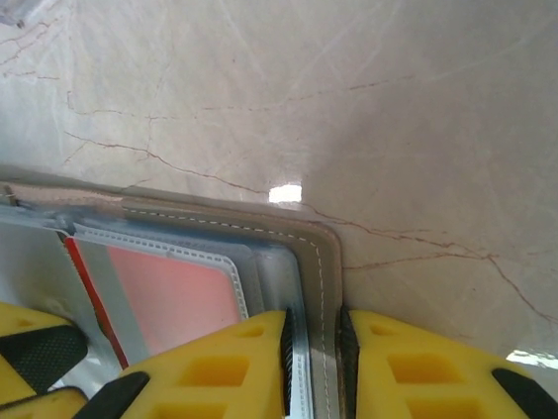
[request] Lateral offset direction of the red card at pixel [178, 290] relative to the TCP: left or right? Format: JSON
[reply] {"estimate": "left"}
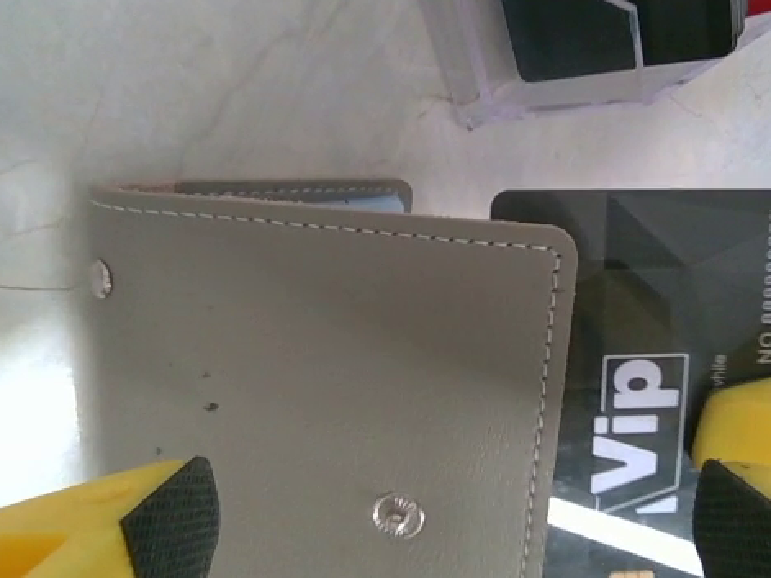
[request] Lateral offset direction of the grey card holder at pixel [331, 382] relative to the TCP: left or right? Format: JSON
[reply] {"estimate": "left"}
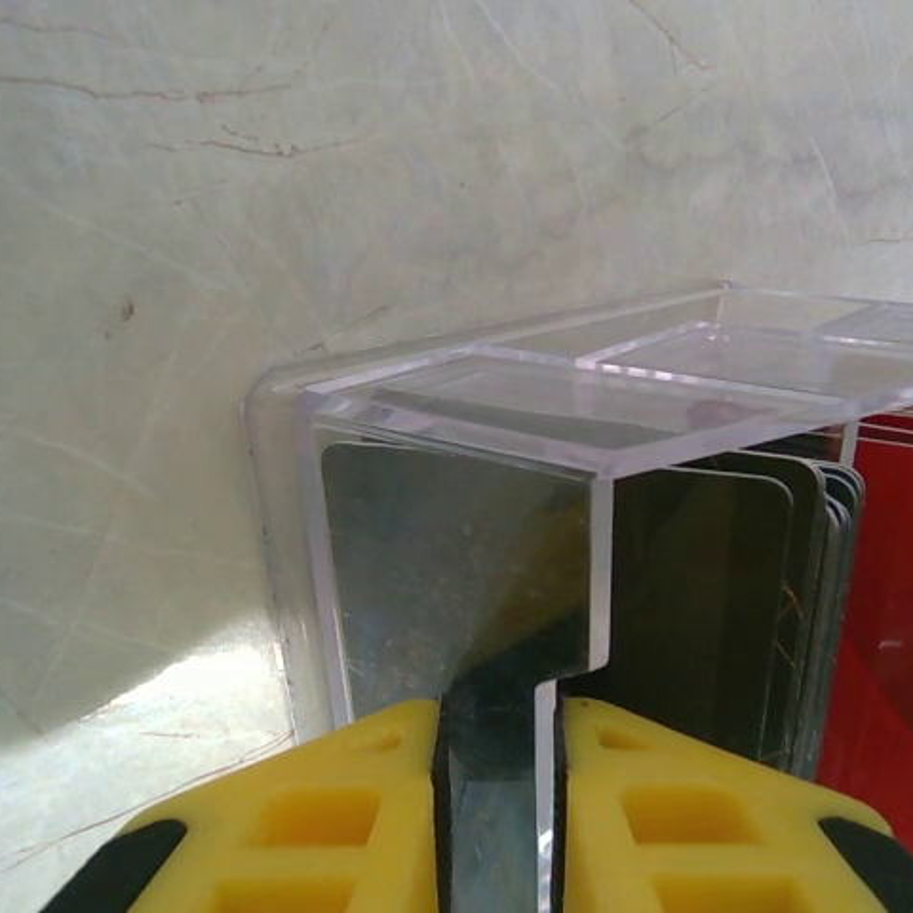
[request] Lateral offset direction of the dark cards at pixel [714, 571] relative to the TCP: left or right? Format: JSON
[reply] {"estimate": "right"}
